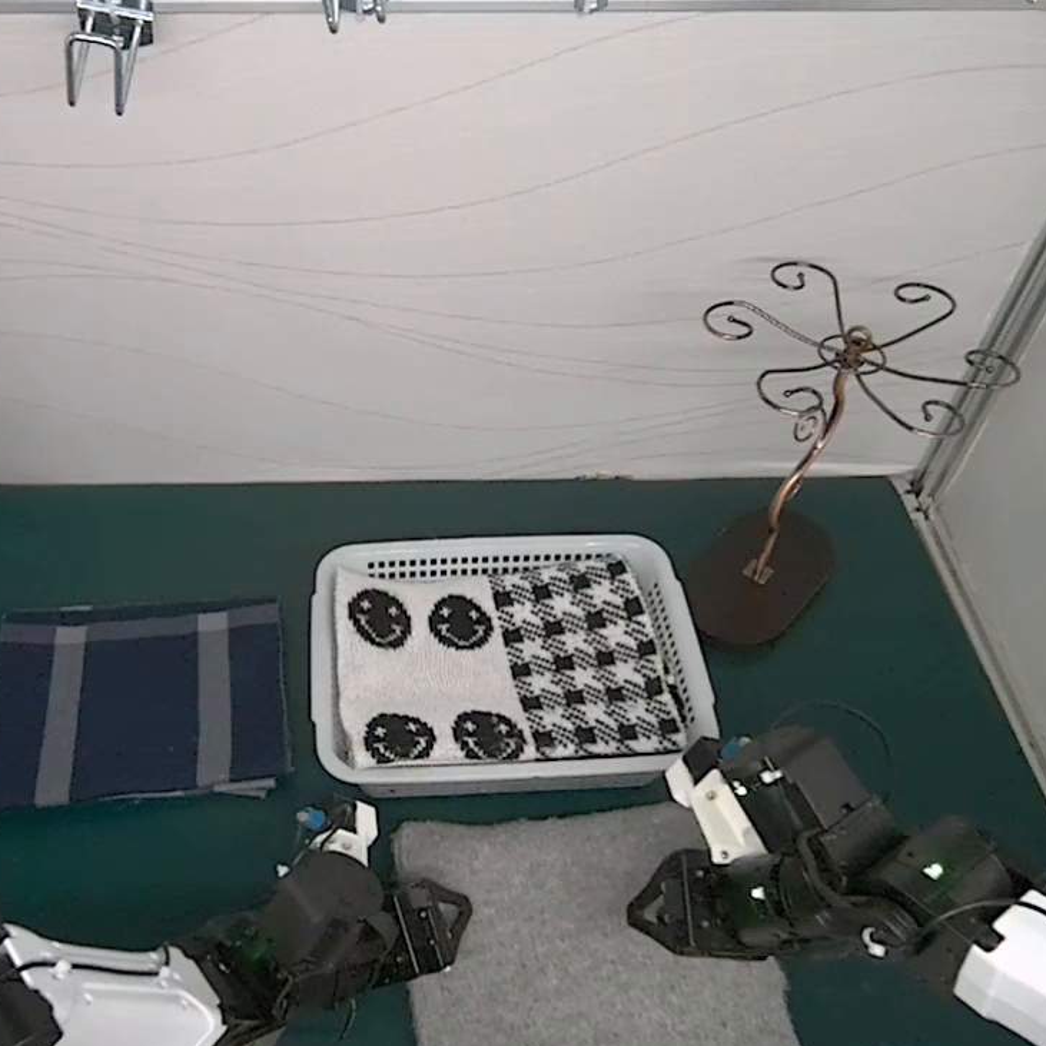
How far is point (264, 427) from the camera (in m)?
1.18
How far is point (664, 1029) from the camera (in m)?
0.81
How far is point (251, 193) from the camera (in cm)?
97.6
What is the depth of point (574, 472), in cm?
126.1
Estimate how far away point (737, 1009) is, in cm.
82.0
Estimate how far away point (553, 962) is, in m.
0.84
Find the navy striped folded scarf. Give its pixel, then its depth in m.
(77, 703), 1.013 m
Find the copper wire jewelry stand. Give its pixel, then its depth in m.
(759, 578), 1.124 m
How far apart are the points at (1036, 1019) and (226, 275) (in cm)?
89.5
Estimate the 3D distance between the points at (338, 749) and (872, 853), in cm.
43.6
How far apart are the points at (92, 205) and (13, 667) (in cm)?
45.5
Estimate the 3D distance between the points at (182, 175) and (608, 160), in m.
0.39
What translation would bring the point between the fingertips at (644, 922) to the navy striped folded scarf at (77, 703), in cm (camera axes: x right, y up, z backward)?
-49.3, 13.5, -23.3
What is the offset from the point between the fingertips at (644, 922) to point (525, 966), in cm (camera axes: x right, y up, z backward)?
-8.1, -5.4, -5.7
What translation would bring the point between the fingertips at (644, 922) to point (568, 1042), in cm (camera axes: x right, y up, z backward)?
-5.3, -9.9, -2.0
